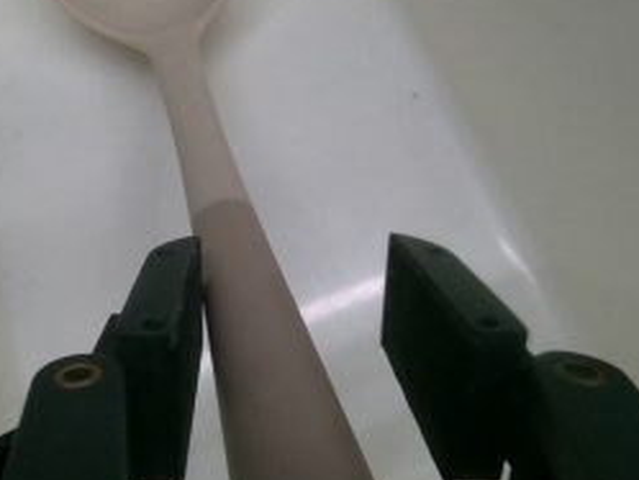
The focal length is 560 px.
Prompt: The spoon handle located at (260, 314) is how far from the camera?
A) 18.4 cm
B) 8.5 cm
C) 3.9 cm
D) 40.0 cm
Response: B

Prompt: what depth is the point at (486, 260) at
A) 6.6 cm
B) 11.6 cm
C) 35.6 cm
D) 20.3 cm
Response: D

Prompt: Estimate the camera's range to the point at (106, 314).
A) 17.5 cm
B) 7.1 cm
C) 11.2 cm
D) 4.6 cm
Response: A

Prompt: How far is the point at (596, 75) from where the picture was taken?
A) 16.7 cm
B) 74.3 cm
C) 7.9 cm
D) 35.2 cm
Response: A

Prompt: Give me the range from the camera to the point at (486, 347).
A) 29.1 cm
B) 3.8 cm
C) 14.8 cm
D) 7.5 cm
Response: D

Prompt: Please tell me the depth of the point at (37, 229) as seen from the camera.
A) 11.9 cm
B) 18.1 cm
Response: B

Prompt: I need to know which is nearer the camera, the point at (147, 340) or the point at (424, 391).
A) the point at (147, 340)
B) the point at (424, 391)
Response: A

